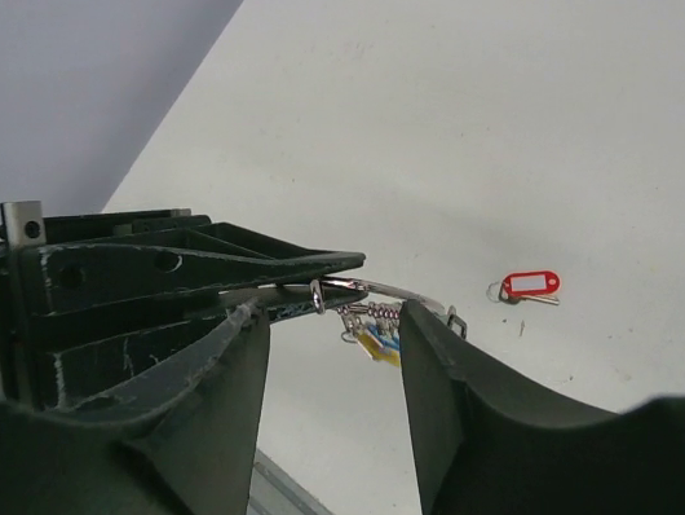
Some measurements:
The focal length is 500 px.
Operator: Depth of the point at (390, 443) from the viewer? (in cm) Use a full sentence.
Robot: From where the picture was taken, the point at (390, 443) is about 46.4 centimetres away.
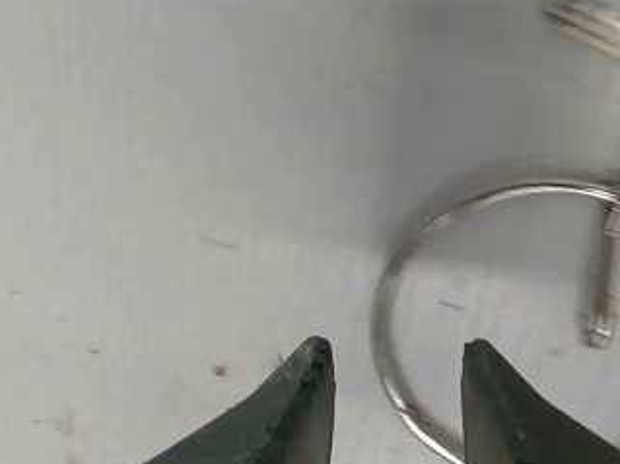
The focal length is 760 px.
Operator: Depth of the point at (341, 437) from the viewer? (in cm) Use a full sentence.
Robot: From where the picture was taken, the point at (341, 437) is about 20.1 centimetres away.
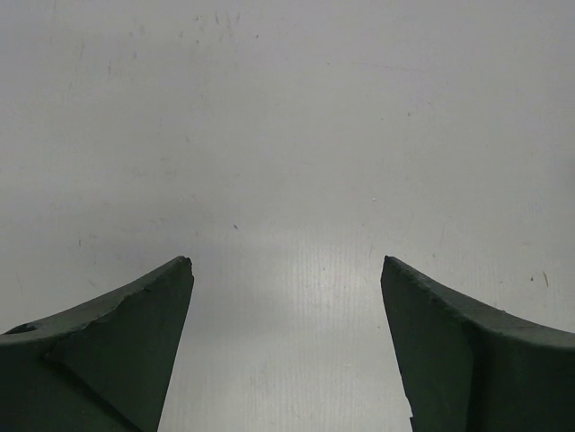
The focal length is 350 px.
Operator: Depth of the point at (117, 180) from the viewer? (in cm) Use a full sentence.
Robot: From where the picture was taken, the point at (117, 180) is about 31.0 centimetres away.
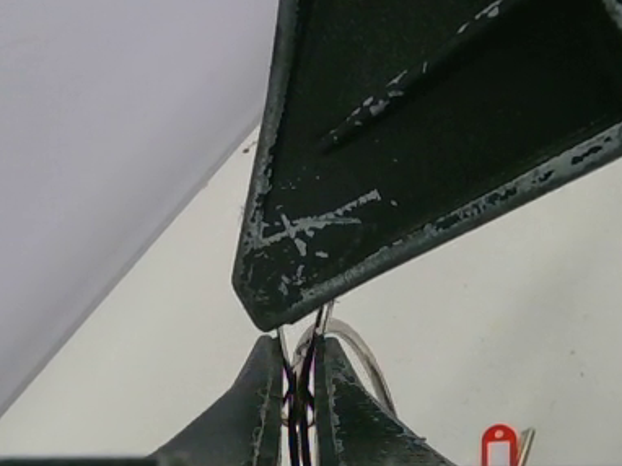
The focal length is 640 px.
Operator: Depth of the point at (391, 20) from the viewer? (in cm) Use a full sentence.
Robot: From where the picture was taken, the point at (391, 20) is about 10.0 centimetres away.
